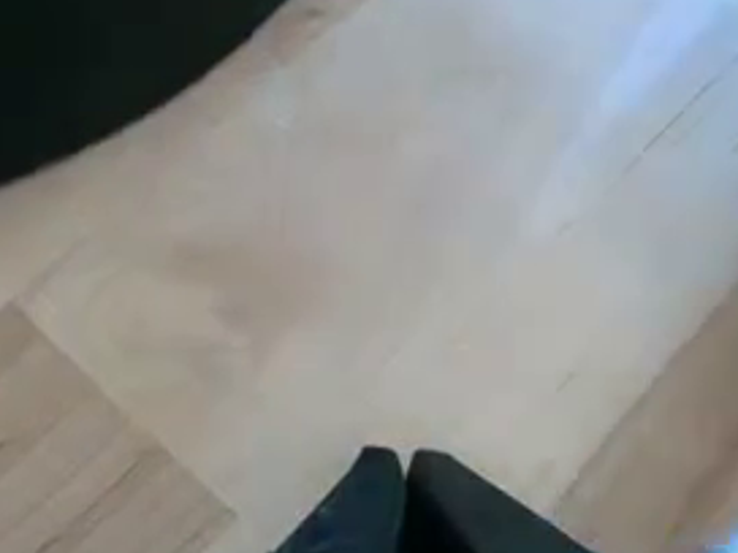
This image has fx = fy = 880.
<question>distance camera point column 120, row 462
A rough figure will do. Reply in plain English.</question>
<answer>Relative to the camera, point column 120, row 462 sits at a depth of 11 centimeters.</answer>
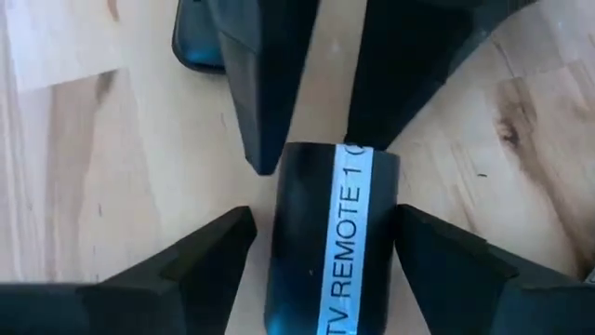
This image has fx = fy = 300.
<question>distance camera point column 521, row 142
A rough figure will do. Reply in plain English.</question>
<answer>Relative to the camera, point column 521, row 142 sits at a depth of 11 centimeters.</answer>
